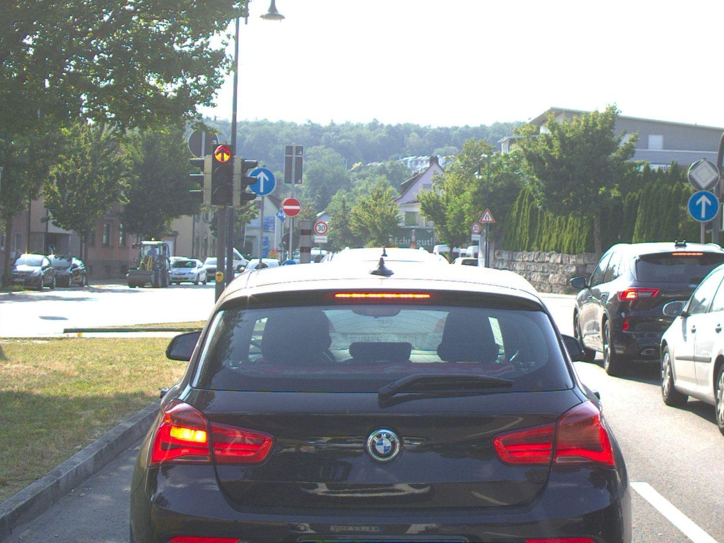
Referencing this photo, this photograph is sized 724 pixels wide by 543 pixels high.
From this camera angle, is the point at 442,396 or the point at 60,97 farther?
the point at 60,97

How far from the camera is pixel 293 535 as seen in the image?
4.79 meters

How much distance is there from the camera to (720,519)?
8768 millimetres

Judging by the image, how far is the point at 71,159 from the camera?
62.9 meters

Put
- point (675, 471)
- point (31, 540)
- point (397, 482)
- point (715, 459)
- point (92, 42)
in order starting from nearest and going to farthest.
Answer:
1. point (397, 482)
2. point (31, 540)
3. point (675, 471)
4. point (715, 459)
5. point (92, 42)

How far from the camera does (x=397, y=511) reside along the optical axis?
4.85m

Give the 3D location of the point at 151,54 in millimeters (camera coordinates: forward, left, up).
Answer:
(16132, 2183, 2245)

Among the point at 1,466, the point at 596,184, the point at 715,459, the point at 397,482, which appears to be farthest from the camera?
the point at 596,184

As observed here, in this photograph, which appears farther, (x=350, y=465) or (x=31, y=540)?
(x=31, y=540)

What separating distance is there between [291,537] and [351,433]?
37 centimetres

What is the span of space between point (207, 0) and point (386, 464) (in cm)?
1263

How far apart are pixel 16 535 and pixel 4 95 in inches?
339

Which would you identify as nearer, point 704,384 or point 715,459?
point 715,459

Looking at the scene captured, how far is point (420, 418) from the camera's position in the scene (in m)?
4.84

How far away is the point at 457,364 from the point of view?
547 centimetres

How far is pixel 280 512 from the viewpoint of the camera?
4.96m

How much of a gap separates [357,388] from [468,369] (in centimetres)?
59

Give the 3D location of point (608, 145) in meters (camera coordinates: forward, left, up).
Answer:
(62.00, -9.90, 5.03)

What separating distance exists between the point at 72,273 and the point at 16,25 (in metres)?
57.8

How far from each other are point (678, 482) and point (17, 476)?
426 centimetres

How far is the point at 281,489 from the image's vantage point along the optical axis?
4.82 metres

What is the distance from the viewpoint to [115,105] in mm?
17045

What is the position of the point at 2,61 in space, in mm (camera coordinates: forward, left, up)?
(17321, 4007, 2320)
